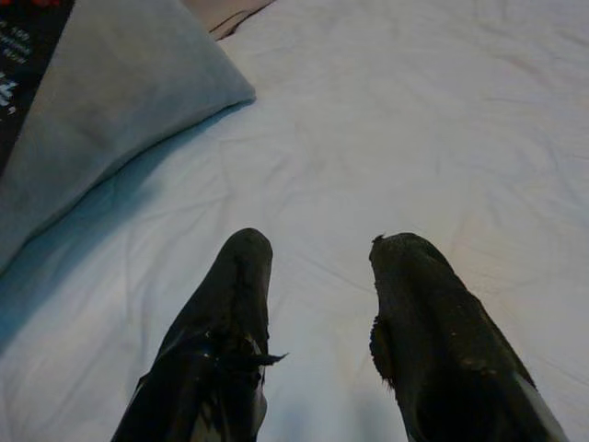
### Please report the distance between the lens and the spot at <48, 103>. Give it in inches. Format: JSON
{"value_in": 10.6}

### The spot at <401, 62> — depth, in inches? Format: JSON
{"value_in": 20.5}

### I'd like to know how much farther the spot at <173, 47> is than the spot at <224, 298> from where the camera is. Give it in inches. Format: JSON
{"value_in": 11.3}

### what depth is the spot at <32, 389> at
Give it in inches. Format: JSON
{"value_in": 9.4}

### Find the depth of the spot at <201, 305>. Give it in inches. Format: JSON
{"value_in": 2.7}

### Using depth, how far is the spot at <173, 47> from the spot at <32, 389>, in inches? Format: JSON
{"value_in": 12.0}

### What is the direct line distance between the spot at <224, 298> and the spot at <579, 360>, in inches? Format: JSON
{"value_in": 10.3}

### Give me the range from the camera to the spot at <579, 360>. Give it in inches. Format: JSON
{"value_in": 9.0}

